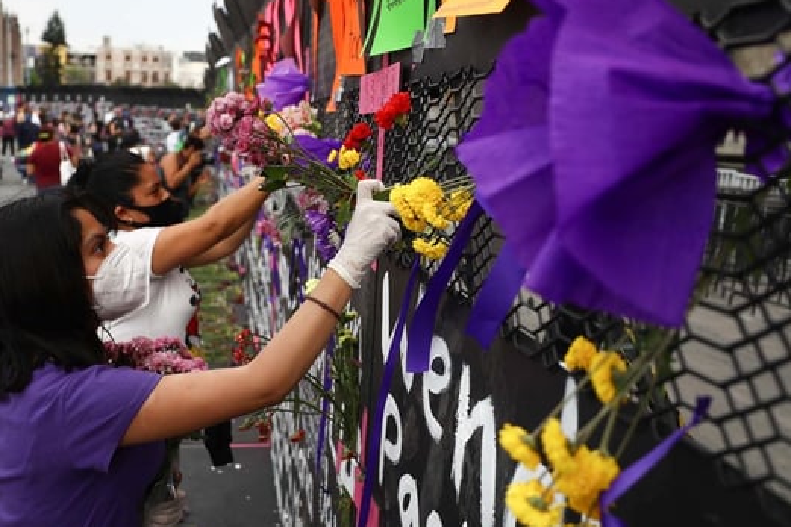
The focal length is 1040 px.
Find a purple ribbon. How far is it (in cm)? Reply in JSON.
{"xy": [378, 420], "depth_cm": 117.4}
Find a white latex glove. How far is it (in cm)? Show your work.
Location: (365, 235)
Edges: (349, 285), (382, 185)
Apparent span = √((382 − 349)² + (285 − 185)²) = 105 px
True span ≈ 11.4 cm
Depth = focal length × true span / apparent span = 1040 × 11.4 / 105 = 112.9 cm
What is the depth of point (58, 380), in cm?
125.0
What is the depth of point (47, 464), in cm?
127.2
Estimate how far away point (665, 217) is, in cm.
54.7
